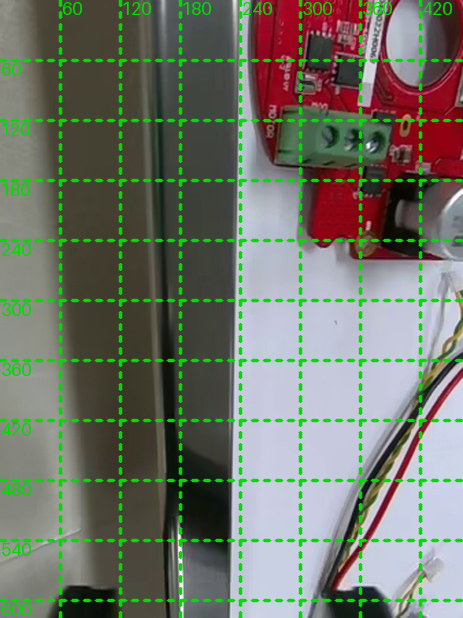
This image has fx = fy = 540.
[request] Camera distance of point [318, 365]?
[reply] 5.5 in
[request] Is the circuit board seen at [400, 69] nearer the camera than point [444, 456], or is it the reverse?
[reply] the circuit board seen at [400, 69]
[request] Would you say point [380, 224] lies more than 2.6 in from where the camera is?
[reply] yes
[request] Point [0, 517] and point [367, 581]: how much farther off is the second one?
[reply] 3.4 in
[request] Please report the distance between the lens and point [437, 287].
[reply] 6.1 in
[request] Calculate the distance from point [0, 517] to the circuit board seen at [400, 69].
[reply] 5.0 in
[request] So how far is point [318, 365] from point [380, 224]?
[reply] 1.5 in
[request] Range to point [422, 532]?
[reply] 7.9 in
